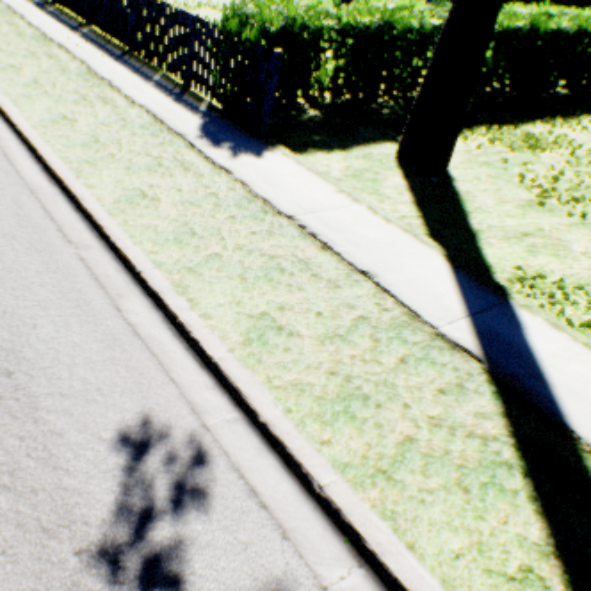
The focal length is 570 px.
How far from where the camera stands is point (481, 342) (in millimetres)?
5452

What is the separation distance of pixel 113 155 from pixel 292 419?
15.8ft

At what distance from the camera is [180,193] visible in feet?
22.2

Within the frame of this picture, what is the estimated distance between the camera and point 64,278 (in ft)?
16.8

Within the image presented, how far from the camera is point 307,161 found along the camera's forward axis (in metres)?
8.64

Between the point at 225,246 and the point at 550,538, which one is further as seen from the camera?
the point at 225,246

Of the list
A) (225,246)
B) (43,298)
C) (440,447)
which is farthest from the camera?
(225,246)

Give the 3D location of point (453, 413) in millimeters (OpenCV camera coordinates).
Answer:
(1167, 905, 4568)

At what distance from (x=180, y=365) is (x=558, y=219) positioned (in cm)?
624

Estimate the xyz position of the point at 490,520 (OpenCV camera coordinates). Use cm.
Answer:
(120, 143, 382)

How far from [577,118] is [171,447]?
42.6 ft

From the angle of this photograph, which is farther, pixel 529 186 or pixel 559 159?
pixel 559 159

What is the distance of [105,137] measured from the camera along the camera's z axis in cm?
773

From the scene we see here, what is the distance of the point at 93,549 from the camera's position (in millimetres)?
3131

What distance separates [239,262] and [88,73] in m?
6.53

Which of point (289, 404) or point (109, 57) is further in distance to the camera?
point (109, 57)

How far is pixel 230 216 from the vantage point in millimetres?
6513

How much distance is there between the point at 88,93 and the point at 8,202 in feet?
12.7

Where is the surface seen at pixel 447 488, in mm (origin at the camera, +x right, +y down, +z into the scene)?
(976, 1280, 3954)

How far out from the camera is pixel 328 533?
360 centimetres

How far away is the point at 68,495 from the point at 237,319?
210 cm

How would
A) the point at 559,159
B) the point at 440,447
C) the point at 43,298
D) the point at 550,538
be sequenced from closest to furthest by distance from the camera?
the point at 550,538
the point at 440,447
the point at 43,298
the point at 559,159

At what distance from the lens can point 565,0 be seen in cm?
2255
